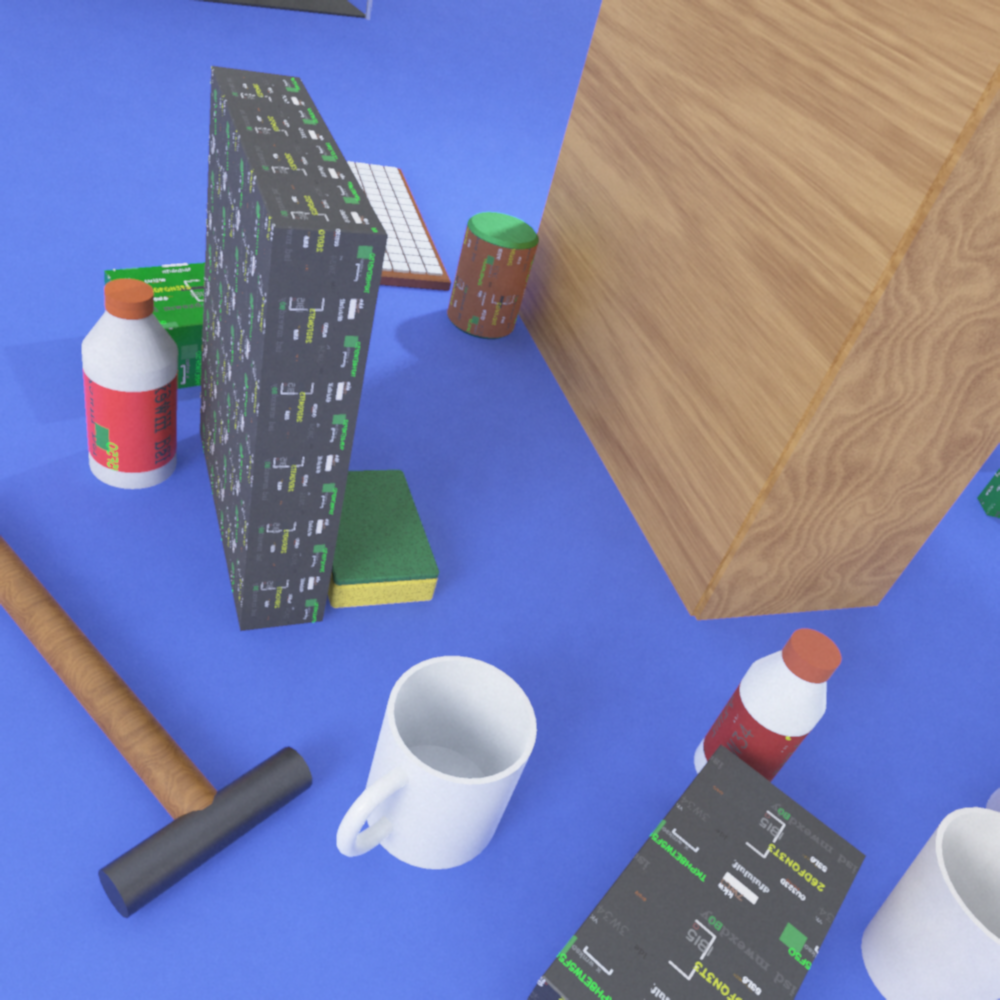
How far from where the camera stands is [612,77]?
2.596 feet

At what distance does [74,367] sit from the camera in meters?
0.743

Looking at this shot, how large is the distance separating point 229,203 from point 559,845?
1.363ft

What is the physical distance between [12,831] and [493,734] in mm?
254

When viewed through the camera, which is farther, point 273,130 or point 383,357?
point 383,357

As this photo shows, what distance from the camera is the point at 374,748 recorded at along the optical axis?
21.25 inches

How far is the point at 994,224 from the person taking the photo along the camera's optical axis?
0.502 m

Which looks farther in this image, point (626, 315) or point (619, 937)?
point (626, 315)

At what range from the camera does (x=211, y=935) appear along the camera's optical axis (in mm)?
440

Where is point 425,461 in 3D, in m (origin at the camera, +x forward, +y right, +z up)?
(0.760, -0.063, 0.033)

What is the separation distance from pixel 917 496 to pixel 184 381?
0.588m

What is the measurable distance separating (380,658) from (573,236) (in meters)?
0.477

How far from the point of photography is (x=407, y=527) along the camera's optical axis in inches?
25.59

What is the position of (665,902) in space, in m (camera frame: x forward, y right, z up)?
(0.442, 0.082, -0.199)

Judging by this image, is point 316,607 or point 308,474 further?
point 316,607

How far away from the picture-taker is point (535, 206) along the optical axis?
4.087 feet

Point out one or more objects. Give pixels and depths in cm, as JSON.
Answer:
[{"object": "bottle", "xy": [775, 705], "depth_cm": 51.9}]

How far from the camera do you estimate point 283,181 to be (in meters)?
0.442
